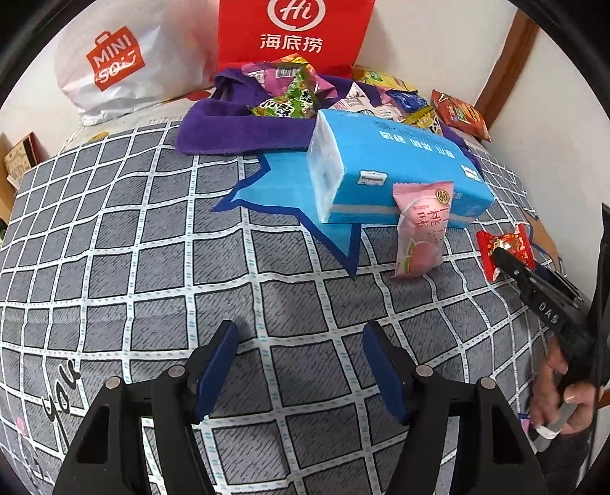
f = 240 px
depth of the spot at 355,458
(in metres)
0.094 m or so.
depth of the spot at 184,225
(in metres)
0.149 m or so.
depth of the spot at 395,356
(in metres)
0.081 m or so.
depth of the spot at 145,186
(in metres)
0.161 m or so.
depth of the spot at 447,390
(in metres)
0.059 m or so.
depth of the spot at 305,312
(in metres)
0.133 m or so.
